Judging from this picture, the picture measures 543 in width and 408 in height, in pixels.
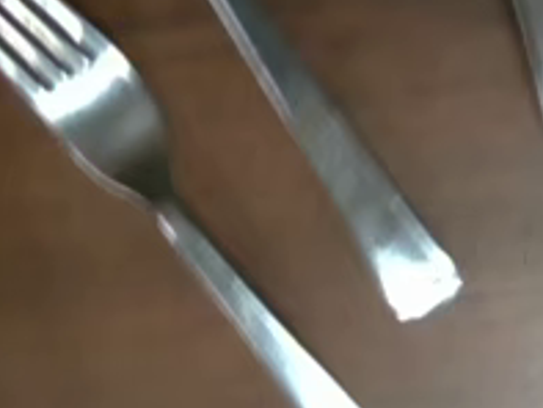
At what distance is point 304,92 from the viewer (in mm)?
231

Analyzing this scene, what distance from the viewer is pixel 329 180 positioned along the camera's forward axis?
239mm

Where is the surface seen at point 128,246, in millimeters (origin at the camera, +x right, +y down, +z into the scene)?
(-40, 12, 246)

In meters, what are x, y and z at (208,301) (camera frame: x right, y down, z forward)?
(-0.018, 0.027, 0.251)

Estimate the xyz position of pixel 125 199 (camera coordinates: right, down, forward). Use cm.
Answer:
(-4.0, -0.1, 24.1)

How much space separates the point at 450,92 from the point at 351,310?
0.07 metres

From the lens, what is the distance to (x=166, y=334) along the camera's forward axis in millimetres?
255

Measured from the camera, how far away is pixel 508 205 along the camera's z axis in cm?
24.1

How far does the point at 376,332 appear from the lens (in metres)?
0.25

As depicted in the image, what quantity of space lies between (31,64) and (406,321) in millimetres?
123

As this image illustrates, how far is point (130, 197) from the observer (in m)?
0.24

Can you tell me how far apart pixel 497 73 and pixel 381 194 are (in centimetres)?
4.3

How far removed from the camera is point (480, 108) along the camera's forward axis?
233mm

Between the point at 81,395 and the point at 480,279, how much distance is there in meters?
0.12

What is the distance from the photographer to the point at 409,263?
246 millimetres

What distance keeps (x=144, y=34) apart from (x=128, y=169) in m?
0.04

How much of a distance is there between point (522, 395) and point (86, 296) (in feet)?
0.42

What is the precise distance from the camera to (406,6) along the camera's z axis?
0.735ft
